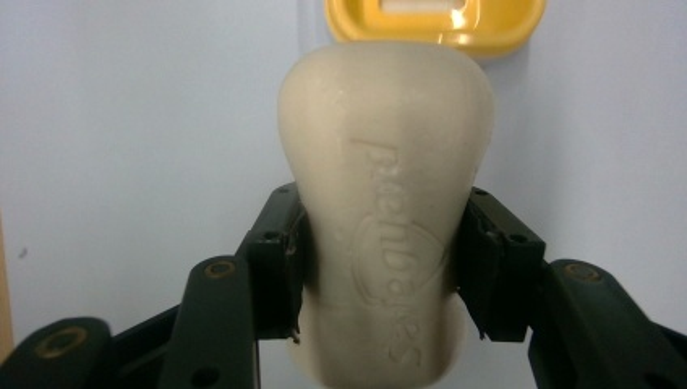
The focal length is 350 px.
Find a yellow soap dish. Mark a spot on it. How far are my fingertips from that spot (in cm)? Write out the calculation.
Where the fingertips would meet: pixel (370, 214), depth: about 11.2 cm
Yellow soap dish: pixel (499, 28), depth: about 15.8 cm
Forward = object depth - fingertip depth = 15.8 - 11.2 = 4.6 cm
Right of the fingertips: about 6.2 cm
Down from the fingertips: about -8.1 cm
Distance = sqrt(forward^2 + right^2 + down^2) = sqrt(4.6^2 + 6.2^2 + (-8.1)^2) = 11.2 cm
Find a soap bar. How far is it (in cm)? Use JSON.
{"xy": [388, 106], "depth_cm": 6.2}
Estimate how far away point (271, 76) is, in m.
0.181
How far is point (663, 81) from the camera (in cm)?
19.2
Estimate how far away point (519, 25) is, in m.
0.150
